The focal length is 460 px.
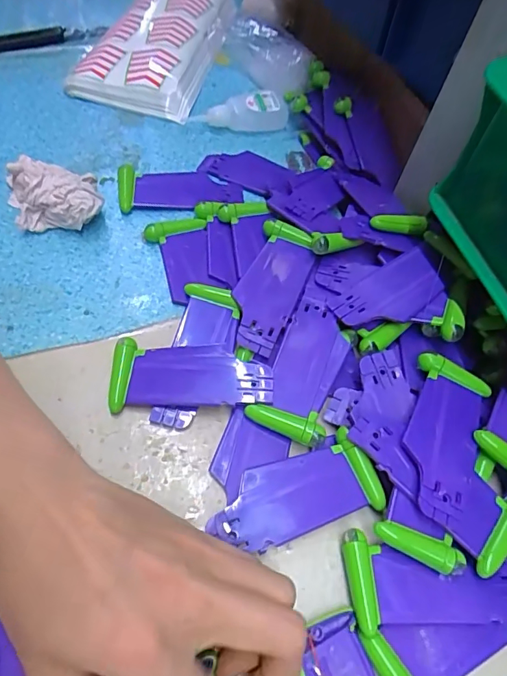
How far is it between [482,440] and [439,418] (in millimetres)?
23

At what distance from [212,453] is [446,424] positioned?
0.12 metres

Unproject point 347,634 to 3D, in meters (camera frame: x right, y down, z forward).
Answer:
(0.042, 0.133, 0.206)

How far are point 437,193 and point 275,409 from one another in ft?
0.51

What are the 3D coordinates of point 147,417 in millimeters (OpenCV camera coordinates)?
(-59, 44, 254)

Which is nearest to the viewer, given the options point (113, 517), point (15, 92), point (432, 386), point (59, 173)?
point (113, 517)

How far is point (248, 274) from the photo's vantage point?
0.948ft

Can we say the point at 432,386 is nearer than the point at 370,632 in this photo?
No

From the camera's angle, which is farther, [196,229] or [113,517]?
[196,229]

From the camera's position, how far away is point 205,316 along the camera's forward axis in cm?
28.9

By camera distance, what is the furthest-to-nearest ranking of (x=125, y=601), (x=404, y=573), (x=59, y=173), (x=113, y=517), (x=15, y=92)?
(x=15, y=92), (x=59, y=173), (x=404, y=573), (x=113, y=517), (x=125, y=601)

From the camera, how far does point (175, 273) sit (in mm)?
297

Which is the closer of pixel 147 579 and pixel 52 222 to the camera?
pixel 147 579

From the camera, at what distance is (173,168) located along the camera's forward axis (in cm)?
35.0

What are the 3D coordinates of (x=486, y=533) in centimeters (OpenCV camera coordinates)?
(11.1, 9.3, 21.8)

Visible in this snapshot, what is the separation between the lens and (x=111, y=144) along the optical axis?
1.189 feet

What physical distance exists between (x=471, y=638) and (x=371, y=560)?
0.05 m

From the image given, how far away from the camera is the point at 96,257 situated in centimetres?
30.5

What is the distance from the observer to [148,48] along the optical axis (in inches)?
15.74

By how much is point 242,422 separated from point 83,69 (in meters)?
0.35

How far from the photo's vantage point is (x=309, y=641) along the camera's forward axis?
0.670 ft

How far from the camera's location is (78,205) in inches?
11.58

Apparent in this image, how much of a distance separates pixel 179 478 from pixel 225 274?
12.9 centimetres
